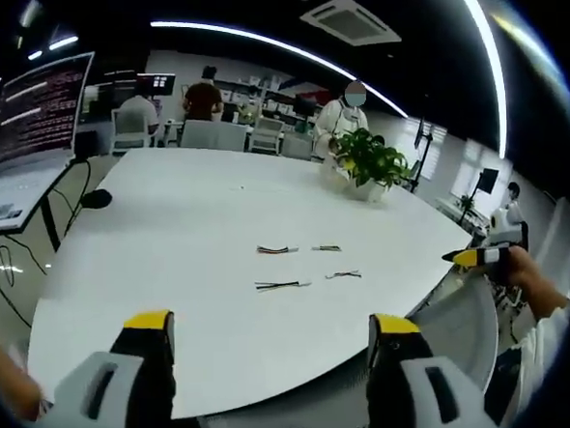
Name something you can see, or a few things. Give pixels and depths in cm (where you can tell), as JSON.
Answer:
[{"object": "potted plant", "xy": [365, 161], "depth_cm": 83.3}, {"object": "big white round table", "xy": [162, 222], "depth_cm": 40.1}, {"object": "mouse", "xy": [96, 199]}, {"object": "monitor", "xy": [42, 106]}]

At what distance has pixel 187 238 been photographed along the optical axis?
382 millimetres

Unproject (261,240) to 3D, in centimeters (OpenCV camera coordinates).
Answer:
(-5.2, 5.7, 44.6)

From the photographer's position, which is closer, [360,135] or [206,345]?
[206,345]

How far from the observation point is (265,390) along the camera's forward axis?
0.551ft

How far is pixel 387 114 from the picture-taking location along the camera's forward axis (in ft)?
16.537

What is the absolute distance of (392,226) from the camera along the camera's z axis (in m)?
0.739

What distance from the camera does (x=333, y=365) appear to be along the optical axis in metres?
0.215

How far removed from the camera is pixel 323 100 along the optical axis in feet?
18.286

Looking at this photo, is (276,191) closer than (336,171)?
Yes

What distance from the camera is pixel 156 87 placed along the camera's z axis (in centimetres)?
228.4

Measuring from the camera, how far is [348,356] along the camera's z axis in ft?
0.757

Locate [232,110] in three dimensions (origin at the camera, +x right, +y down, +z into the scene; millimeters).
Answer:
(-1371, -2757, 4811)

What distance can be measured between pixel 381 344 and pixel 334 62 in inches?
203.52

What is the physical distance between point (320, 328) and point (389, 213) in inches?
30.69

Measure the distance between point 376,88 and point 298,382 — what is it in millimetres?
5739

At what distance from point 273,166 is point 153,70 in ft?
17.031

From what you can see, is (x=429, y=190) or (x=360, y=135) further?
(x=429, y=190)
